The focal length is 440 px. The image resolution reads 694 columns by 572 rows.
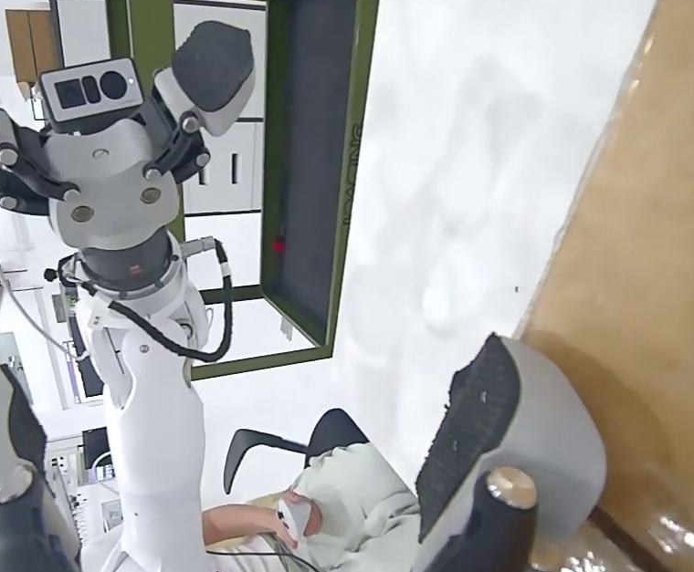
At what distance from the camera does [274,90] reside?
2.979ft

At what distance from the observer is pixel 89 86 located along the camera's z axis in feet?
0.862

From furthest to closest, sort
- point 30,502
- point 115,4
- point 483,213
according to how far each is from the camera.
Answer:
point 115,4 → point 483,213 → point 30,502

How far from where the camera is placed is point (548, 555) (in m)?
0.078

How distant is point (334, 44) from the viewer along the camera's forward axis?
73.2cm

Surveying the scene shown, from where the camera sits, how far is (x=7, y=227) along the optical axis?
17.859ft

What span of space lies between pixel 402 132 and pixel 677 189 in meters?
0.314

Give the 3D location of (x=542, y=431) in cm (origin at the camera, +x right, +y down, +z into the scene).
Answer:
(3.5, 2.6, 8.1)

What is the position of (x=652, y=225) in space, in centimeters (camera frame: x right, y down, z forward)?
(5.4, -1.0, 8.7)

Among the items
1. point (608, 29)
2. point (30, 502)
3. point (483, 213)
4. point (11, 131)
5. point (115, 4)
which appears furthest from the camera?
point (115, 4)

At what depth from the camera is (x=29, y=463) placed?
7.5cm

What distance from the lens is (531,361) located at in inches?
3.70

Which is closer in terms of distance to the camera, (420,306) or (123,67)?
(123,67)

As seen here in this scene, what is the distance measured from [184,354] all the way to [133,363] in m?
0.069

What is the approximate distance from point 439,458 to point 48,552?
0.244 ft

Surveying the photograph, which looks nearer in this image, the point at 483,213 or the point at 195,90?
the point at 195,90

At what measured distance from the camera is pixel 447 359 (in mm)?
365

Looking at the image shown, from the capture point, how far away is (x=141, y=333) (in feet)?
0.966

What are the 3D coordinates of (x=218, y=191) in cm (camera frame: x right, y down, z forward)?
(-49.3, -36.4, 166.2)

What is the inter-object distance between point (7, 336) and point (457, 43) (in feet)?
26.027

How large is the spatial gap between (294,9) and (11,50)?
0.977 m

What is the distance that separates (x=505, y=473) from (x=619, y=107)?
69mm

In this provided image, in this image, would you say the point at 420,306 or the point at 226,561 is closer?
the point at 420,306
